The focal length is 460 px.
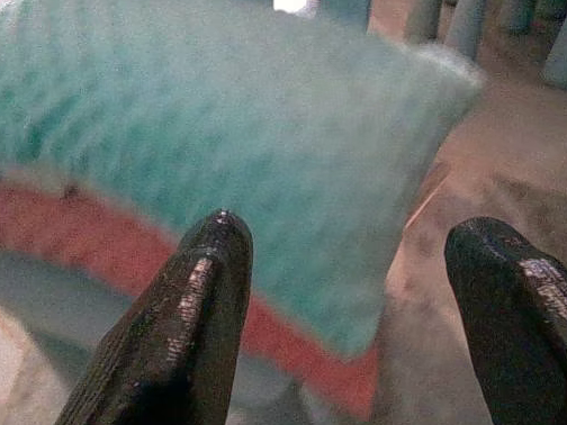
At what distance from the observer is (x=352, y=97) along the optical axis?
0.911 feet

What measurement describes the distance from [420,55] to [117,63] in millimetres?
205

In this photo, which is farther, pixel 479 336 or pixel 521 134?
pixel 521 134

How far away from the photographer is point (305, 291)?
235mm

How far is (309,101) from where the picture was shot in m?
0.272

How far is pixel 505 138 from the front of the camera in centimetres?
88.2

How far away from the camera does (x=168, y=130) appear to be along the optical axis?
0.259 metres

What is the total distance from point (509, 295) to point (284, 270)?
6.55 inches

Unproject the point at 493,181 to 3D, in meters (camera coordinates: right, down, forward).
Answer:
(0.391, -0.057, 0.829)

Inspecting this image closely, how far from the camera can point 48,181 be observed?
0.299 metres

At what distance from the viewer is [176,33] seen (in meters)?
0.324

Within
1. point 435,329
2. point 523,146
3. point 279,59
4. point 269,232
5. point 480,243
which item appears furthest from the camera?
point 523,146

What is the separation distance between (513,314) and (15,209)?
0.354 meters

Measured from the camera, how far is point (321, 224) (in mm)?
238

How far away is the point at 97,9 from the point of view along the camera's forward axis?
0.352 metres

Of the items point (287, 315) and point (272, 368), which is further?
point (272, 368)

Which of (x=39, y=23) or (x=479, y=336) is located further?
(x=39, y=23)

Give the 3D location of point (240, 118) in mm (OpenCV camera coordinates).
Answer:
(-24, -54, 263)

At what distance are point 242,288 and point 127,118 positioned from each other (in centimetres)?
20.3

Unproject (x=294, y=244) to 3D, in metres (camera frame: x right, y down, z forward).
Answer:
(0.006, 0.016, 0.235)

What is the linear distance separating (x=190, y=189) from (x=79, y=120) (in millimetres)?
84

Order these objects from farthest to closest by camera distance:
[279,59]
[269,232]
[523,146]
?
[523,146], [279,59], [269,232]
